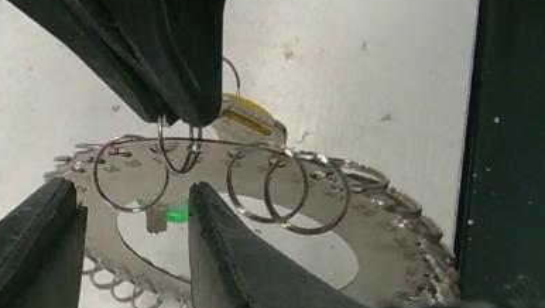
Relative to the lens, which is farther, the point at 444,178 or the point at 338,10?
the point at 338,10

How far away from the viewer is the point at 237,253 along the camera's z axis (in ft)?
0.320

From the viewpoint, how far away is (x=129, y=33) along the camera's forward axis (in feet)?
0.393

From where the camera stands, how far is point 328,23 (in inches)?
14.80

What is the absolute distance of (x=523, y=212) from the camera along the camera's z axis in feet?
1.001

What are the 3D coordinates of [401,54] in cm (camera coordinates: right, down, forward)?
(7.0, -5.6, 35.8)

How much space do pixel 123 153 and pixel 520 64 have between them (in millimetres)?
248

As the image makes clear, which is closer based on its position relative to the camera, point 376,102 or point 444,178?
point 444,178

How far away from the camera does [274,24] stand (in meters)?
0.381

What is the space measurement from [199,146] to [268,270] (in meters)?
0.077

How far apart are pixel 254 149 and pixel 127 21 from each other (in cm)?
5.9

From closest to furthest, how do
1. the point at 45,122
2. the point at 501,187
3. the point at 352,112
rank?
the point at 501,187 → the point at 352,112 → the point at 45,122

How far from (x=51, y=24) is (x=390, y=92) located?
0.819 ft

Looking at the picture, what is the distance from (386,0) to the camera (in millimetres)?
378

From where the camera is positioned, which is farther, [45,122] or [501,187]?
[45,122]

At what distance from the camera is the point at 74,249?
0.432ft

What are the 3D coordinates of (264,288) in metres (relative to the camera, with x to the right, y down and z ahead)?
(-0.001, 0.018, 0.084)

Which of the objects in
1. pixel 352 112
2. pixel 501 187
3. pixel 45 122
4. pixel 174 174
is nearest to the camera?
pixel 174 174

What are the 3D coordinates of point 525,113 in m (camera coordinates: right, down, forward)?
(0.122, -0.021, 0.329)

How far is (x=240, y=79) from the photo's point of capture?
1.192ft

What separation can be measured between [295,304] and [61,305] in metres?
0.060

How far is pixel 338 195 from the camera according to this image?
175mm

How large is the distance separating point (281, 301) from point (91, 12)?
67 mm
